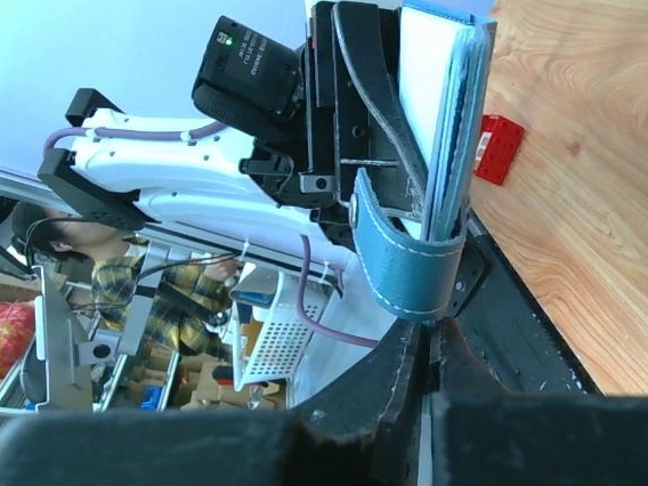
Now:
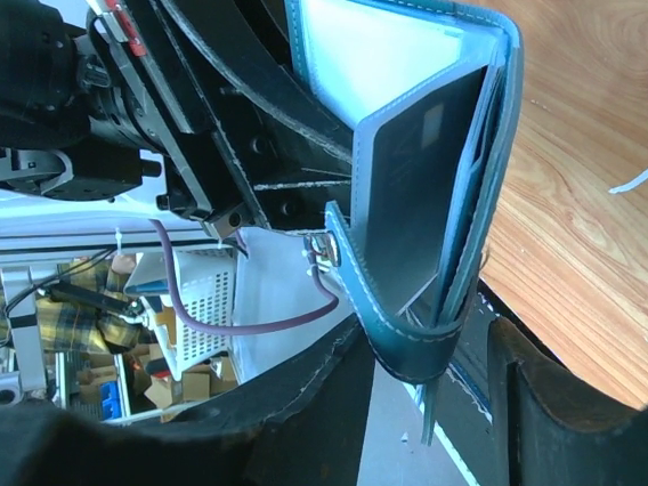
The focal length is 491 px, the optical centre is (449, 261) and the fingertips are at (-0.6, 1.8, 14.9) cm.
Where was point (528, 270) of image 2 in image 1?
[628, 356]
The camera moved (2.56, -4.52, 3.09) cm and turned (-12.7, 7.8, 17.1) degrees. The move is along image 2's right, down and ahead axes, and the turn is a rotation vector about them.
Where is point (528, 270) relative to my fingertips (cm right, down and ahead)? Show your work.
Same point in image 1: (628, 356)
Lens distortion: small
Without the rotation = (628, 356) rotated by (12.7, -7.8, -17.1) degrees = (558, 202)
Disparity in y = 202 − 270 = -68 px
Pixels from centre = 202 − 261 = -59 px
Depth = (focal length × move down − pixels from centre × move ahead) ÷ disparity = (491 × (-4.52) − (-59) × 3.09) ÷ (-68) = (-2219.32 − (-182.31)) ÷ (-68) = -2037.01 ÷ (-68) = 30.0 cm
Right of the camera = (x − centre x) × depth ÷ focal length = (528 − 449) × 30.0 ÷ 491 = 4.8 cm
Down from the camera = (y − centre y) × depth ÷ focal length = (270 − 261) × 30.0 ÷ 491 = 0.5 cm
Offset = (right, down, depth) − fingertips = (4.8, 0.5, 30.0) − (-0.6, 1.8, 14.9) = (5.4, -1.3, 15.1) cm
Between the fingers? no
